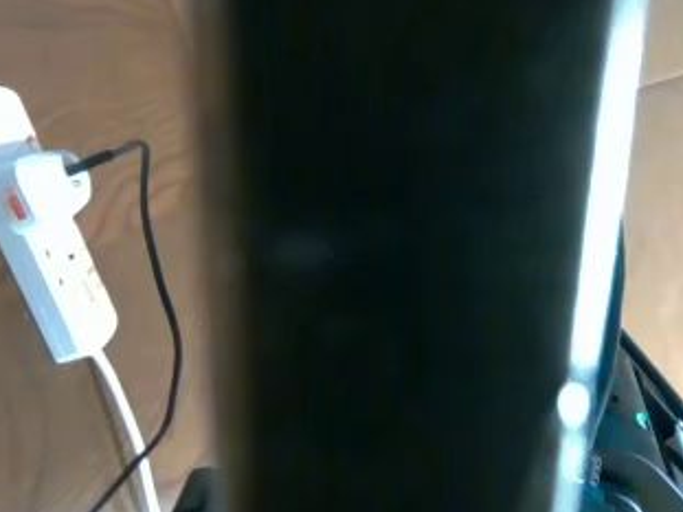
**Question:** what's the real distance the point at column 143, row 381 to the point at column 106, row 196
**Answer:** ~16.7 cm

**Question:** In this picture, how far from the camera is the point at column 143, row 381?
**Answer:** ~63.3 cm

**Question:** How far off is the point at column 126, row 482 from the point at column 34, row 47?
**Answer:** ~36.7 cm

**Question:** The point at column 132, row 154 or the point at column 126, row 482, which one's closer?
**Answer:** The point at column 126, row 482

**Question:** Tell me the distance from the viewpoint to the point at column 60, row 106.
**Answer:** ~62.1 cm

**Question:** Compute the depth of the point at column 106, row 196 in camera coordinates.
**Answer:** ~64.8 cm

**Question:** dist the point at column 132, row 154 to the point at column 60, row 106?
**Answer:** ~10.0 cm

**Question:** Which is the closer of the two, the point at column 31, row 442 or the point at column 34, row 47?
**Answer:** The point at column 31, row 442

